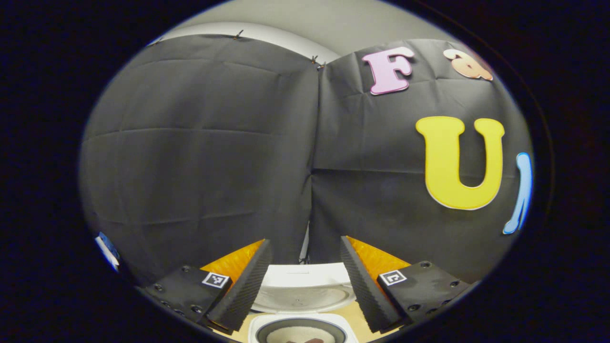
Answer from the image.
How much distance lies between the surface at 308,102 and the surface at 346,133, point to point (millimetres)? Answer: 284 mm or so.
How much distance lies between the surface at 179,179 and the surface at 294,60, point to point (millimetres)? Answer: 946 mm or so.
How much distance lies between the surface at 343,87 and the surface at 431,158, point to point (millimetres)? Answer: 589 mm or so.
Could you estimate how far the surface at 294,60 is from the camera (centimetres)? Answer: Its depth is about 68.1 cm.
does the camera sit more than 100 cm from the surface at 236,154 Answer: No
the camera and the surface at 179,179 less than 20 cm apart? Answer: No
